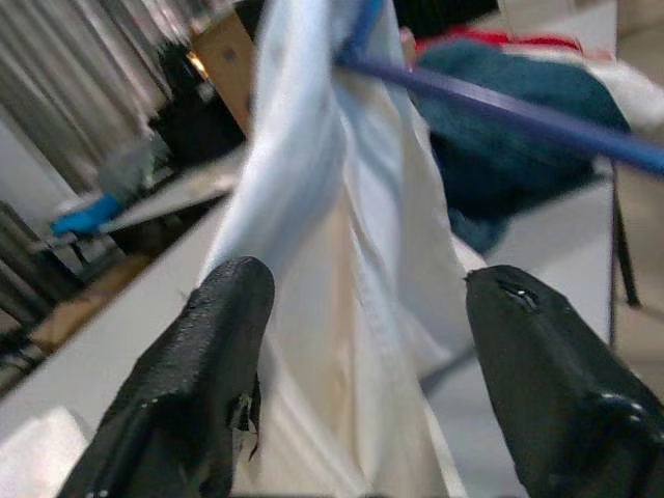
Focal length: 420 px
From the viewpoint of this photo, the spot at pixel (x=356, y=111) is 5 in away.
From where the picture was taken, the spot at pixel (x=487, y=308) is about 3 in away.
The z-distance from the camera to the spot at pixel (x=613, y=105) is 12 in.
Of the spot at pixel (x=608, y=317) and the spot at pixel (x=356, y=97), the more distant from the viewpoint is the spot at pixel (x=608, y=317).
The estimated distance from the spot at pixel (x=502, y=298) to the spot at pixel (x=356, y=111) is 3 in.
Between the spot at pixel (x=502, y=298) and the spot at pixel (x=371, y=55), the lens is nearest to the spot at pixel (x=502, y=298).
